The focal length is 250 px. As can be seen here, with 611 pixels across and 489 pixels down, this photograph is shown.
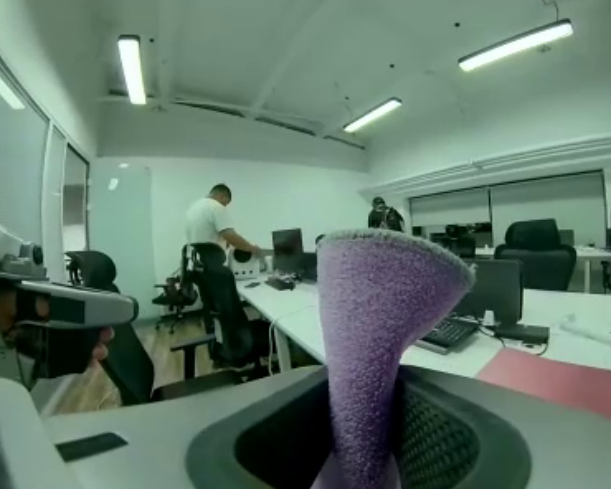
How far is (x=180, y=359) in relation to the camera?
94.79 inches

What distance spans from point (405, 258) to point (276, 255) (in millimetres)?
2359

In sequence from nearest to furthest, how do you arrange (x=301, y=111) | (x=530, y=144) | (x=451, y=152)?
(x=530, y=144) < (x=451, y=152) < (x=301, y=111)

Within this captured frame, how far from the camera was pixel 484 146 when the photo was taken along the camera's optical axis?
2912 mm

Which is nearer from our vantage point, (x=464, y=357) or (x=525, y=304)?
(x=464, y=357)

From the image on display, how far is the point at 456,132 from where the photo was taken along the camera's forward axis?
10.843 ft

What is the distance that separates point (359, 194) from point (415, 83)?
2.60 metres

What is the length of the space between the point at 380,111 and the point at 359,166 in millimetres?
2238

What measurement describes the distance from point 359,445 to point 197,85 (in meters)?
4.56

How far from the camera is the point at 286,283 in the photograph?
2074 mm

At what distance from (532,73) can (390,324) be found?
13.715 ft

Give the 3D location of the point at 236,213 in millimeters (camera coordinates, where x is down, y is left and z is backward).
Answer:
(-492, 1125, -4132)

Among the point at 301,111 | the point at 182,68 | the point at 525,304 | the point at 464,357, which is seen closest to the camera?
the point at 464,357

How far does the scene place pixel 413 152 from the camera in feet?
13.69

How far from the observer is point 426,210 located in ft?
14.78

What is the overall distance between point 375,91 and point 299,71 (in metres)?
1.24

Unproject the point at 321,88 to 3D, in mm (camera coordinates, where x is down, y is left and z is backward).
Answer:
(-2451, -156, -3573)

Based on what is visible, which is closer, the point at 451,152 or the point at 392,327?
the point at 392,327

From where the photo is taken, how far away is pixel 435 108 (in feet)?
11.63

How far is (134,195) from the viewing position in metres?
3.44

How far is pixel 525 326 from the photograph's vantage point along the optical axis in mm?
622

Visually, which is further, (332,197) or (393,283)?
(332,197)

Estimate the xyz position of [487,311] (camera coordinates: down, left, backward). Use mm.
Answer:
(264, -678, -765)
